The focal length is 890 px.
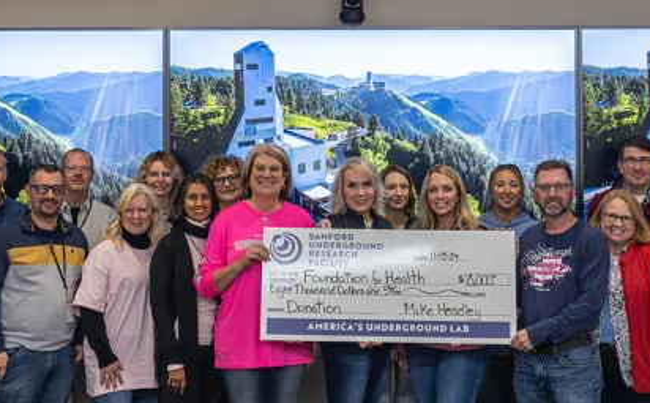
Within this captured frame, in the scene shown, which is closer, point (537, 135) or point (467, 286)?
point (467, 286)

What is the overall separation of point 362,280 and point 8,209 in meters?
1.88

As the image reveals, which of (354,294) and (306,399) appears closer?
(354,294)

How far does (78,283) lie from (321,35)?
1.80m

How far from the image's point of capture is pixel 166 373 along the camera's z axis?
3.69 m

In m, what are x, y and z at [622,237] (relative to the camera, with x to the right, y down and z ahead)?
(1.18, 0.14, 3.46)

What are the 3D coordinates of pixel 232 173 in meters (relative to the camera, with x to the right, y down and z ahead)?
(-0.41, -0.13, 4.04)

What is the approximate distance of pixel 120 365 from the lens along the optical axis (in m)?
3.63

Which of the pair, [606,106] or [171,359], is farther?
[606,106]

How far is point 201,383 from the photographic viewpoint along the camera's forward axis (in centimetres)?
378

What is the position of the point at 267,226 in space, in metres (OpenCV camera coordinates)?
(-0.22, 0.10, 3.51)

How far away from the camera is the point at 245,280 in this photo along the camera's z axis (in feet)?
11.5

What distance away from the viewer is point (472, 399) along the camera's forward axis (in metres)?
3.46

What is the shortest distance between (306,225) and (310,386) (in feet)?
4.62

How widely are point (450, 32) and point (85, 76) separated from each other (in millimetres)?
1921

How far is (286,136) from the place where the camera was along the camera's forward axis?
15.2ft

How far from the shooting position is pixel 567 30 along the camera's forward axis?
460cm

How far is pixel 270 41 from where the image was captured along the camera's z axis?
4.67 m

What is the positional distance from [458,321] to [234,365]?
35.0 inches

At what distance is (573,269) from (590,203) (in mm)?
1347

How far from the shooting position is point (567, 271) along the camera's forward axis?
328 cm
